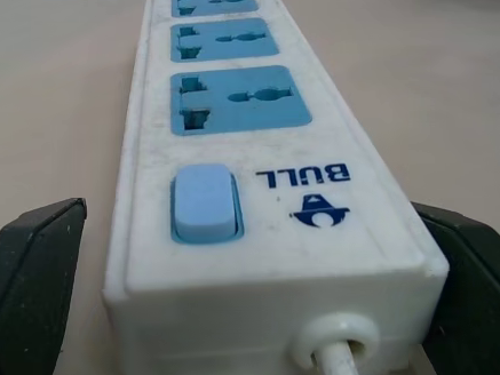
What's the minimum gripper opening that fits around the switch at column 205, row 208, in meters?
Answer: around 0.010 m
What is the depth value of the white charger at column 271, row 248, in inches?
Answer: around 2.8 in
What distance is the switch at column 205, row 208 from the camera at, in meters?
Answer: around 0.074 m
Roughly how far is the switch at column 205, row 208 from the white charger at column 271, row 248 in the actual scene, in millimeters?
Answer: around 12 mm
